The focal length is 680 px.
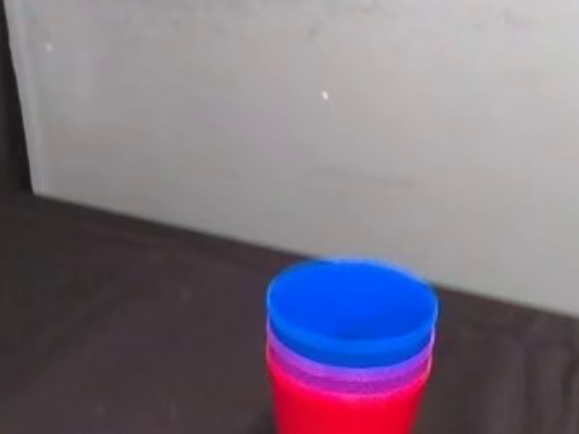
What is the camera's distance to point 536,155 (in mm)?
705

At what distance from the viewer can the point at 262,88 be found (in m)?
0.802

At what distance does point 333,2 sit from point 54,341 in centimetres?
48.6

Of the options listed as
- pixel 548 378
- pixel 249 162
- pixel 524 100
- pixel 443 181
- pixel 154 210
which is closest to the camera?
pixel 548 378

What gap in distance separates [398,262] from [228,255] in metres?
0.354

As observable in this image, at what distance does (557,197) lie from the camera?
710 mm

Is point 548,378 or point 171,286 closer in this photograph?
point 548,378

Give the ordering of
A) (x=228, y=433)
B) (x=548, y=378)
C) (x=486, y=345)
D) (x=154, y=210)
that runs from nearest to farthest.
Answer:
1. (x=228, y=433)
2. (x=548, y=378)
3. (x=486, y=345)
4. (x=154, y=210)

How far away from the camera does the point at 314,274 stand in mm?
282

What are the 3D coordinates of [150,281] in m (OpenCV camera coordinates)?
(-0.098, 0.046, 0.472)

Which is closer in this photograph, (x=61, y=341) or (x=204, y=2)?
(x=61, y=341)

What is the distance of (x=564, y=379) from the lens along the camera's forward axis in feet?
1.249

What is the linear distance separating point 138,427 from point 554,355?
241 mm

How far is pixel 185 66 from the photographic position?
32.77 inches

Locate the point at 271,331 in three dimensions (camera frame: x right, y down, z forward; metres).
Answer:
(-0.007, 0.043, 0.249)

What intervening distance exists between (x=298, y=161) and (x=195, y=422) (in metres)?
0.511

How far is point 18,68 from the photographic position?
93.4 centimetres

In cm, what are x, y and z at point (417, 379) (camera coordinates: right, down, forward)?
(4.6, 6.0, 24.7)

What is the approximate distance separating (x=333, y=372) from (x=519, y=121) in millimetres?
532

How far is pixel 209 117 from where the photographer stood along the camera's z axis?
845mm

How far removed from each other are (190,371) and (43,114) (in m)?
0.688

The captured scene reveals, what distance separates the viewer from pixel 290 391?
0.247 m

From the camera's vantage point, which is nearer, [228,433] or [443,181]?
[228,433]
